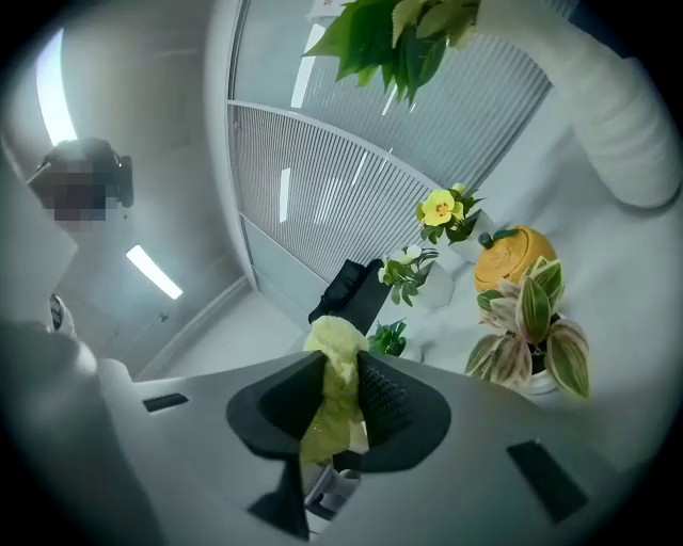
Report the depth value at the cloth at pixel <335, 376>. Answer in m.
approximately 0.098 m
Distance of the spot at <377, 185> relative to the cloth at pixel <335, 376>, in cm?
approximately 78.3 cm
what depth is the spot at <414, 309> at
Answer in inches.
approximately 14.9 in
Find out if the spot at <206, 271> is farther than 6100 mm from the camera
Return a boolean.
false
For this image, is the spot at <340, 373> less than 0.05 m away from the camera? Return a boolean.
false
